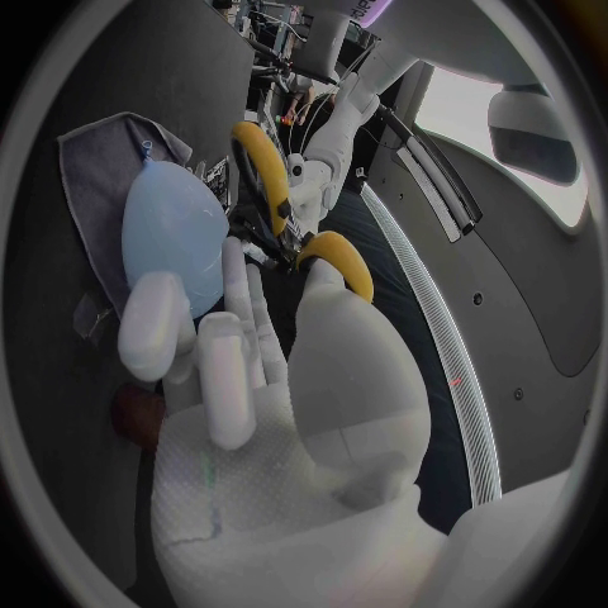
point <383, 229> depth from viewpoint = 206.4 centimetres
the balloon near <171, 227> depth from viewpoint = 15.9 centimetres
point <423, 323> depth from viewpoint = 129.8 centimetres
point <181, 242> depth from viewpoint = 17.2 centimetres
